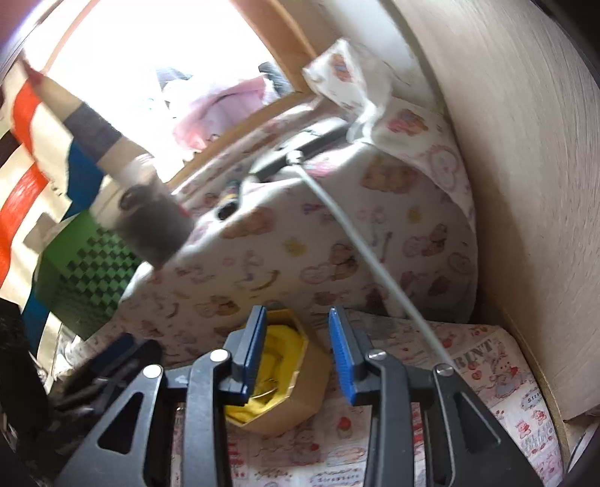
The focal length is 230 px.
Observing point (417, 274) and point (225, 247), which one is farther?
point (417, 274)

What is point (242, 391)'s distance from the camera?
0.062 meters

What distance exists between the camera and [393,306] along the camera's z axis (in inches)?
7.90

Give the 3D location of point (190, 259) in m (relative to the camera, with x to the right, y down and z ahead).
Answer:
(-0.096, 0.006, 0.188)

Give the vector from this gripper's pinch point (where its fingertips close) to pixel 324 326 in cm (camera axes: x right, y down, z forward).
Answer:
(2.7, 4.3, 10.7)

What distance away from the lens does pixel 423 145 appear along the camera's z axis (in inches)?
4.99

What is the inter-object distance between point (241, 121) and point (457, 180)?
10.57 inches

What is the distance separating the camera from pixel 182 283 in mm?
201

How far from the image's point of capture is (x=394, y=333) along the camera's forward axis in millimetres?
195

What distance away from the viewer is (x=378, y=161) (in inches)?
5.64

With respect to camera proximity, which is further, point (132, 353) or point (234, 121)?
point (234, 121)

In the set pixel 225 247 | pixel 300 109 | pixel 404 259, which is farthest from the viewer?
pixel 300 109

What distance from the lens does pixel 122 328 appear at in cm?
25.3

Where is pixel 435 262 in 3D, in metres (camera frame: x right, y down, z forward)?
(0.142, 0.010, 0.209)

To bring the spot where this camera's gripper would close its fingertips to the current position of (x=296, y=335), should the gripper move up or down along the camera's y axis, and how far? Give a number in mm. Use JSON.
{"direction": "down", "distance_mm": 39}

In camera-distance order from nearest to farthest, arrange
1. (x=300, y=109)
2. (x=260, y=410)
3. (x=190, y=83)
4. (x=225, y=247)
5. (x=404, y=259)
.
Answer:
(x=260, y=410) < (x=225, y=247) < (x=404, y=259) < (x=300, y=109) < (x=190, y=83)

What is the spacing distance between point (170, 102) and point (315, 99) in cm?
23.7

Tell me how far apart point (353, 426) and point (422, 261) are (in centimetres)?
16.5

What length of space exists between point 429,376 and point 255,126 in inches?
11.97

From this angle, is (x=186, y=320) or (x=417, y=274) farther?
(x=186, y=320)

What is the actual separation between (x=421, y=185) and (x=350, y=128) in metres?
0.075

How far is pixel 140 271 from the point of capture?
0.253m

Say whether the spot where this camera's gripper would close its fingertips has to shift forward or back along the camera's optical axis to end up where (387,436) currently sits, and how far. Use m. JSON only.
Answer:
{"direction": "back", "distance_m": 0.089}

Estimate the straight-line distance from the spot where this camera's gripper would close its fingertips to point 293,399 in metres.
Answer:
0.068

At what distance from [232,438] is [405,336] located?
20.2 cm

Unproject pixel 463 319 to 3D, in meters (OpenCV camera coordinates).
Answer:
(0.204, 0.083, 0.222)

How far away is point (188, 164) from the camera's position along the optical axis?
11.46 inches
